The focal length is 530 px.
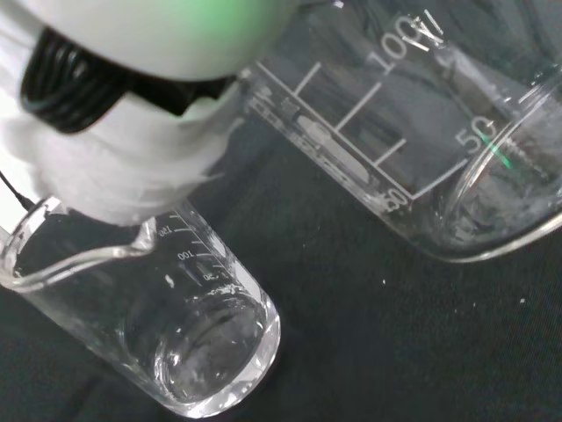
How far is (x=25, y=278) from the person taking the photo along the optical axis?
0.18 meters

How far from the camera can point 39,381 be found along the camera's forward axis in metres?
0.30

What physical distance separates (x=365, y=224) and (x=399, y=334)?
6.9 cm

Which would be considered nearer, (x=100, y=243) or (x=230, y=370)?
(x=100, y=243)

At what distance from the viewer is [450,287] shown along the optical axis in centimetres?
21.4

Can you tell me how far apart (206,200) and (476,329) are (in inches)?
8.18

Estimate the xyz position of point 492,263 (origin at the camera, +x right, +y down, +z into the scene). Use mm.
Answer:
(82, 20, 212)

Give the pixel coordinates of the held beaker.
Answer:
(422, 150)

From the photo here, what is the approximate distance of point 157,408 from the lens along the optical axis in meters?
0.24

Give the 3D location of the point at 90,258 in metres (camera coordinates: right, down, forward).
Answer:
(-0.064, 0.015, 0.179)

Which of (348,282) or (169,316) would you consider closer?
(169,316)

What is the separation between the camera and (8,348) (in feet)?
1.12

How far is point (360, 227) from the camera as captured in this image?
10.41 inches

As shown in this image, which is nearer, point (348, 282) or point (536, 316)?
point (536, 316)

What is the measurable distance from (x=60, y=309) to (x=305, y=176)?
0.566 ft

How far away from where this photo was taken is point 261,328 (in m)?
0.23

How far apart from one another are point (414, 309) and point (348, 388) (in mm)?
41

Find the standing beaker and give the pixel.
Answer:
(168,324)

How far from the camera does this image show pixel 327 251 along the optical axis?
0.865 ft
